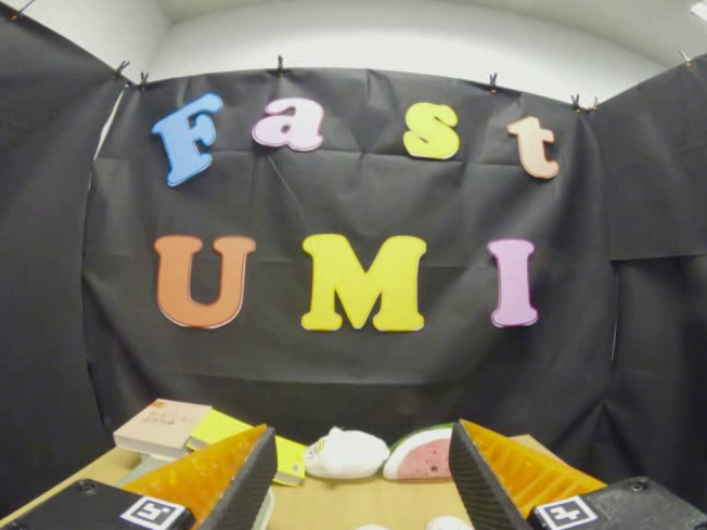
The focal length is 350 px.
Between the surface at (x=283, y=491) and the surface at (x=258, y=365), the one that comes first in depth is the surface at (x=283, y=491).
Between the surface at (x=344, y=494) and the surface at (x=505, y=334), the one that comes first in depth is the surface at (x=344, y=494).
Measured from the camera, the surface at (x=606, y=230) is 936mm away.
